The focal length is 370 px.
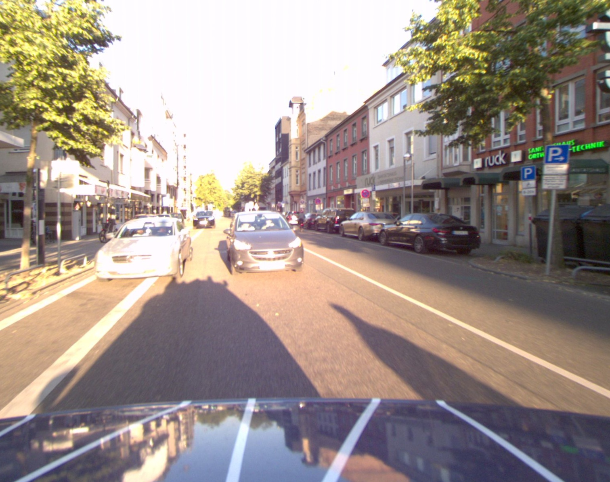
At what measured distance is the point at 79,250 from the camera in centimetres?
1468

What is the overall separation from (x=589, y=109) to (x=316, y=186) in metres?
34.0

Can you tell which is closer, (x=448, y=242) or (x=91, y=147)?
(x=91, y=147)

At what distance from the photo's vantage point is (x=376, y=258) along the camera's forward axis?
12479mm

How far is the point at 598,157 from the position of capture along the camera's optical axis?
1237cm

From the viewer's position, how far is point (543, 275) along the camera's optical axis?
32.6 feet

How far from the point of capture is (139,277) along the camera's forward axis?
7.35 metres

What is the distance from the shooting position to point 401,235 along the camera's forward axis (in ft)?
48.4

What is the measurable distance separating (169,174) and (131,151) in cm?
2302

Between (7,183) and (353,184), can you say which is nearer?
(7,183)

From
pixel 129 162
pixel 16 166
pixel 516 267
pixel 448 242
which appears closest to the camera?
pixel 516 267

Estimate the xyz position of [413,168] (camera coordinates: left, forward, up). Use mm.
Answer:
(-5284, 19322, 3680)

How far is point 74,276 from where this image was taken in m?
9.03

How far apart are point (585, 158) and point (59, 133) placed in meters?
15.4

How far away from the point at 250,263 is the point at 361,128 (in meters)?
25.7

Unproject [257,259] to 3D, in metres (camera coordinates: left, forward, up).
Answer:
(1.08, 7.95, -0.40)

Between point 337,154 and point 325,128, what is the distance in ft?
45.1

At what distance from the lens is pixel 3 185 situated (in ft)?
54.4

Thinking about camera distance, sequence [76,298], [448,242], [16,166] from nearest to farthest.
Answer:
[76,298] → [448,242] → [16,166]

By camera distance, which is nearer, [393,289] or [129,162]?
[393,289]

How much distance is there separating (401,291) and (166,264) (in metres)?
4.79

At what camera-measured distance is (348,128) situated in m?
33.9

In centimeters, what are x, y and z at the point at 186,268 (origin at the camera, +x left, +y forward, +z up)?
(347, 1034, -79)
